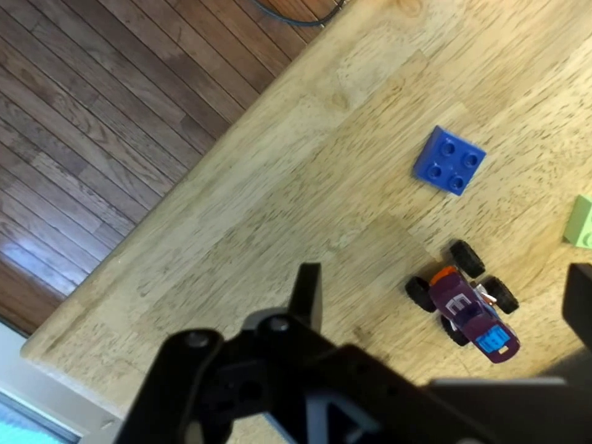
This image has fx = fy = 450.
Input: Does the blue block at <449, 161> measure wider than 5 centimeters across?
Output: No.
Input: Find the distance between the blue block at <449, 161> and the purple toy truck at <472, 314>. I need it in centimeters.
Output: Around 10.0 centimeters.
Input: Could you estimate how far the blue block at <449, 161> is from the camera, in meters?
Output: Around 0.280 meters.
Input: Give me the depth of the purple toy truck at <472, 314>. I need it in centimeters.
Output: Around 29.5 centimeters.
